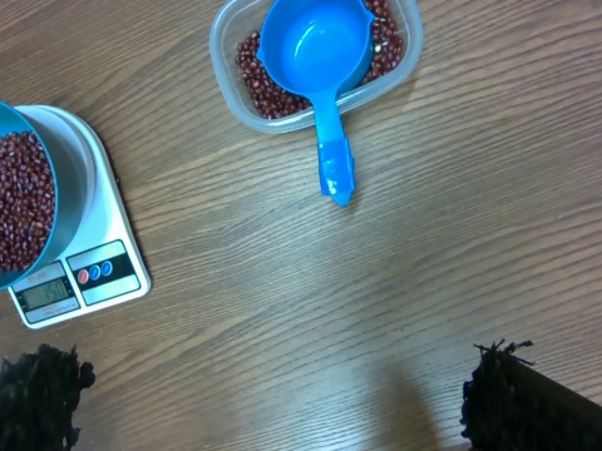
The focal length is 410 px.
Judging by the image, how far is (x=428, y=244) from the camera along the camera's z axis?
384 millimetres

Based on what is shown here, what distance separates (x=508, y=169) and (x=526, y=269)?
9.2 centimetres

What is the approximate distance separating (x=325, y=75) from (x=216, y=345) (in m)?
0.280

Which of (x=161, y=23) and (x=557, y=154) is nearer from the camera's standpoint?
(x=557, y=154)

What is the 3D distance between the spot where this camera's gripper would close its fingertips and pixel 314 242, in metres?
0.302

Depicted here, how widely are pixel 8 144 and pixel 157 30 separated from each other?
0.603 feet

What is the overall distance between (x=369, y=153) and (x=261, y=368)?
238mm

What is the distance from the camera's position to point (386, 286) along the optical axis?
0.390 meters

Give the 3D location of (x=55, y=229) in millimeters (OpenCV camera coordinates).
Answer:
(-207, 4, 331)

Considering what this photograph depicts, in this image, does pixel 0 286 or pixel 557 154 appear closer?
pixel 0 286

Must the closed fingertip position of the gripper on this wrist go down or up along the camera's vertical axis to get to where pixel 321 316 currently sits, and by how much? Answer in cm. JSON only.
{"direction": "down", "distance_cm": 5.4}

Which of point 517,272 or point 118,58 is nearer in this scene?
point 517,272

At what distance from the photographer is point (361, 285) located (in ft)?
1.289

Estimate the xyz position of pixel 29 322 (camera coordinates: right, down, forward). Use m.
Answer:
(-0.293, 0.105, 0.420)

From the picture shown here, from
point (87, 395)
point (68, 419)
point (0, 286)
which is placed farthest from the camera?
point (87, 395)

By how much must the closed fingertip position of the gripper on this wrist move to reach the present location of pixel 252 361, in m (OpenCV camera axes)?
(-0.044, 0.103, 0.315)

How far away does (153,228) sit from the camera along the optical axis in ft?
1.356

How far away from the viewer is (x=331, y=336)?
39.9cm

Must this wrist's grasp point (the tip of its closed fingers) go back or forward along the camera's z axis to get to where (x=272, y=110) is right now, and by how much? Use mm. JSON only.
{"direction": "forward", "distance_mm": 249}

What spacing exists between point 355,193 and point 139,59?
10.15 inches

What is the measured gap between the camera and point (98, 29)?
408 mm

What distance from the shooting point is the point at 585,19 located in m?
0.359

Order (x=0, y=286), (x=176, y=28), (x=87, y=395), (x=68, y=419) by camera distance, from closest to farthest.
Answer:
1. (x=68, y=419)
2. (x=0, y=286)
3. (x=176, y=28)
4. (x=87, y=395)

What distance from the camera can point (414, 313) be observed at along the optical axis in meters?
0.389

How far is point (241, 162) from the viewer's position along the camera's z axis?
39.9 centimetres

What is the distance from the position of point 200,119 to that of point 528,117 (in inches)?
11.96

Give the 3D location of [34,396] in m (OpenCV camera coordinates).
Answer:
(-0.052, 0.033, 0.076)
